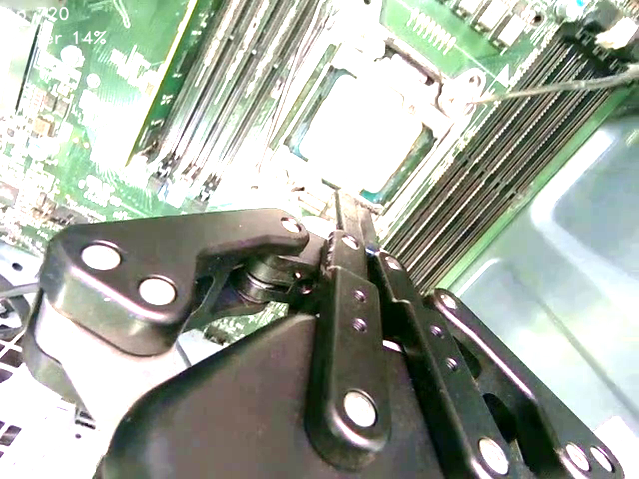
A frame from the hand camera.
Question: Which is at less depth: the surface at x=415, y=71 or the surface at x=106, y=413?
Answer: That's the surface at x=106, y=413.

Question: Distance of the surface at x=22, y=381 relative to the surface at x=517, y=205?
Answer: That's roughly 28.5 centimetres.

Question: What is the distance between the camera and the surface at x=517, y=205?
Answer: Close to 19.9 centimetres.

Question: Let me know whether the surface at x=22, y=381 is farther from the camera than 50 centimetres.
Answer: No.

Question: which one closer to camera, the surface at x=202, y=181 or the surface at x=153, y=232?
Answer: the surface at x=153, y=232

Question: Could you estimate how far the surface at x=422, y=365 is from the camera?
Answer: 8.4 centimetres, roughly.

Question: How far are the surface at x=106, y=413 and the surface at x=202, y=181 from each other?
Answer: Somewhere around 13.6 centimetres.

